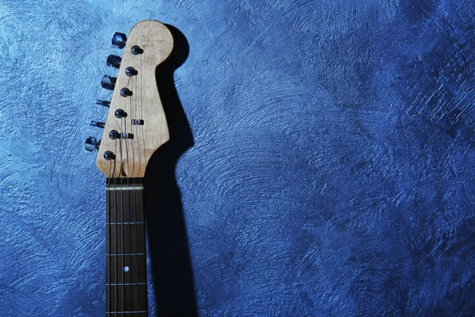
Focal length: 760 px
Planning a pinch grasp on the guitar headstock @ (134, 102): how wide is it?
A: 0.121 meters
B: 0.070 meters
B: 0.070 meters

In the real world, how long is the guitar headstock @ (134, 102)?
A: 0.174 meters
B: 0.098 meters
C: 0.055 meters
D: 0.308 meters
A: 0.174 meters

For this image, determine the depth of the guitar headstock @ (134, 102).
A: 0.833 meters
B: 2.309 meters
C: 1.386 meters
A: 0.833 meters

